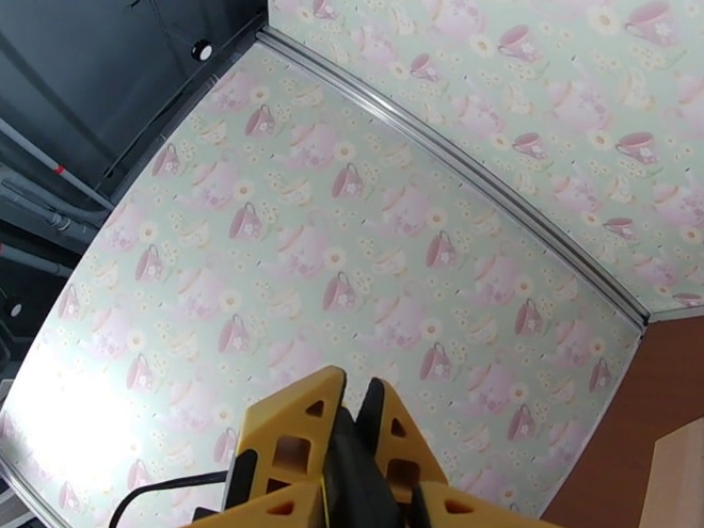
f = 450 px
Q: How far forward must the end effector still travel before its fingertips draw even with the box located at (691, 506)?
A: 7.1cm
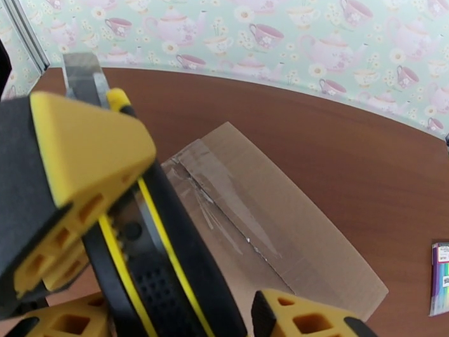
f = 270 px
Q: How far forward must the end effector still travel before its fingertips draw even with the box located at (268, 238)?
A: 9.6cm
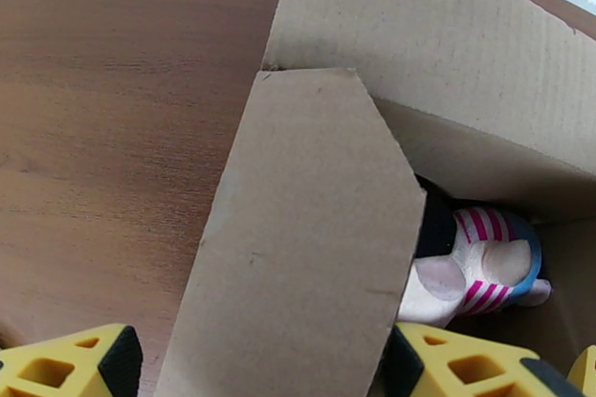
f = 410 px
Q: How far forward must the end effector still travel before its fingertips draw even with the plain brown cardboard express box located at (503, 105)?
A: 7.5cm
